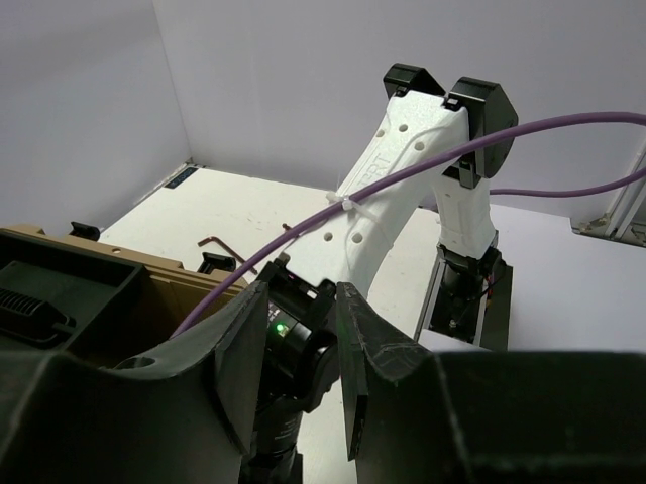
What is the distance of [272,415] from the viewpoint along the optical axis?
11.10 inches

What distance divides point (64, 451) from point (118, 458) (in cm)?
1.3

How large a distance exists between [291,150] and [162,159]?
13.65 inches

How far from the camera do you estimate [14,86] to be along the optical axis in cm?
68.4

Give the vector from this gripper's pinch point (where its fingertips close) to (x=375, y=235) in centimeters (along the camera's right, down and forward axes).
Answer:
(5.0, -2.4, 14.7)

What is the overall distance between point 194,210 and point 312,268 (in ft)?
2.30

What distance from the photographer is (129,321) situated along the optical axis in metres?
0.59

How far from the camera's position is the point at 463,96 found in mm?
297

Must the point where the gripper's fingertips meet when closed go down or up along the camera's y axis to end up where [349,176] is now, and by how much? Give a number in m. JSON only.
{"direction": "up", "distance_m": 0.071}

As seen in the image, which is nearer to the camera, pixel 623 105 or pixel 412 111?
pixel 412 111

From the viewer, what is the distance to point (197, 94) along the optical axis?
101.0cm

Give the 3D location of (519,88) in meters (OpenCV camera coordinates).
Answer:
(0.374, -0.289, 0.720)

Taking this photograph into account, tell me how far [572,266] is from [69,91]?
3.356 feet

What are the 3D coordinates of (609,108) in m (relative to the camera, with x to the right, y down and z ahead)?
(0.513, -0.240, 0.685)

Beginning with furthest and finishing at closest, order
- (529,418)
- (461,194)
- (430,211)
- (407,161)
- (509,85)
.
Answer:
(430,211), (509,85), (461,194), (407,161), (529,418)

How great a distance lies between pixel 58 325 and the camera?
479 mm

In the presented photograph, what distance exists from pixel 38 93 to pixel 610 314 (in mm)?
1068

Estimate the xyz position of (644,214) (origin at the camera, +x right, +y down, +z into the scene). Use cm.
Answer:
(65.4, -6.3, 77.9)

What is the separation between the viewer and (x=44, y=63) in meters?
0.72

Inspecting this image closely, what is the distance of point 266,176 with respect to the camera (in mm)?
1084

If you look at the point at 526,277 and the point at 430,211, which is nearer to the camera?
the point at 526,277

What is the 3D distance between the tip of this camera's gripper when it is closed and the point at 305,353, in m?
0.13

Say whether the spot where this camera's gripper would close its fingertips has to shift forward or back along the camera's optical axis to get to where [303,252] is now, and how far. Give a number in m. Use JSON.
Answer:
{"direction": "forward", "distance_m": 0.148}

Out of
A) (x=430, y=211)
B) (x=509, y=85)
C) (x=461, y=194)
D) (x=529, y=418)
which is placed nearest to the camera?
(x=529, y=418)

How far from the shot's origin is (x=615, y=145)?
71.6 centimetres

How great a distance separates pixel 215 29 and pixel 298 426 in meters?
0.88
